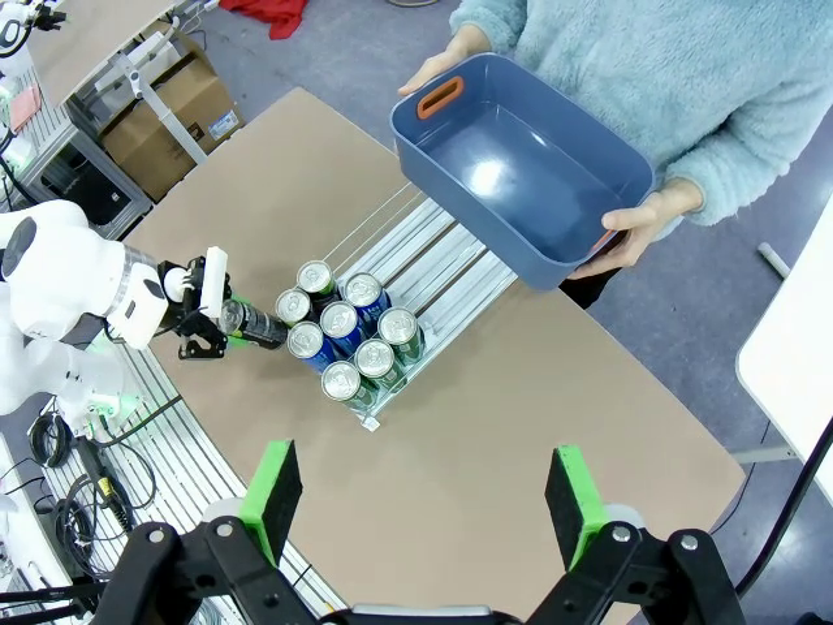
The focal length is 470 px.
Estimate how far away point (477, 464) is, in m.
0.69
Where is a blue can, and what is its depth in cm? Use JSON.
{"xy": [307, 344], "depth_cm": 61.7}
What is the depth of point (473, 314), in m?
0.75
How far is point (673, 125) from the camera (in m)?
0.50
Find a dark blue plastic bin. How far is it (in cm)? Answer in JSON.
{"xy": [499, 149], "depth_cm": 59.9}
